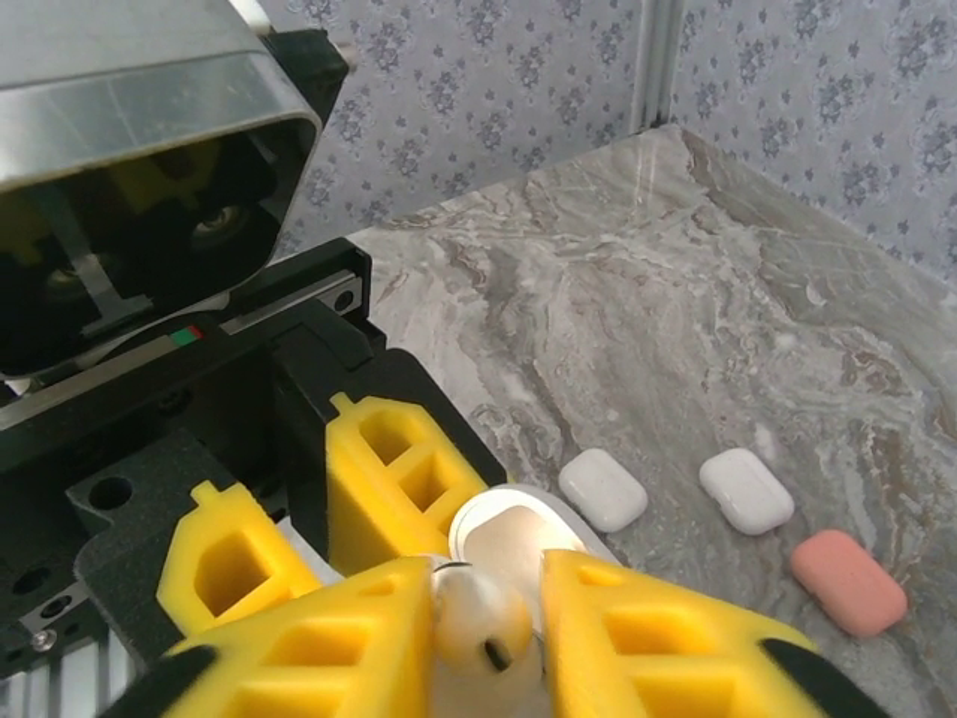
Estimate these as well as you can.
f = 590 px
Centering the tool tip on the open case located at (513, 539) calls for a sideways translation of 0.4 cm to the right.
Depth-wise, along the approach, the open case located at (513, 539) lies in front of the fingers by 0.7 cm.
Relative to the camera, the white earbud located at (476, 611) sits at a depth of 8.1 cm.
